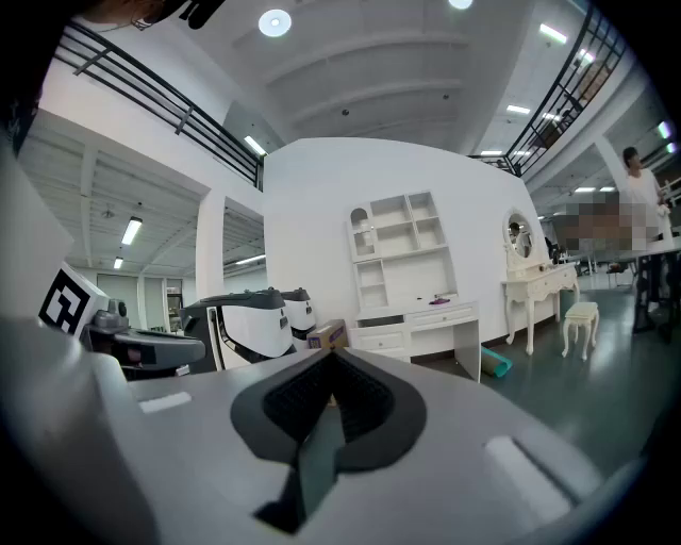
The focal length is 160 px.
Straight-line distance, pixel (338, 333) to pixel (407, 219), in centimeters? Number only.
144

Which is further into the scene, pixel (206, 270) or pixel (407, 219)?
pixel (407, 219)

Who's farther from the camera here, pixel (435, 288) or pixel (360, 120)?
pixel (360, 120)

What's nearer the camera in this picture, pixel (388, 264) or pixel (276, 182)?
pixel (388, 264)

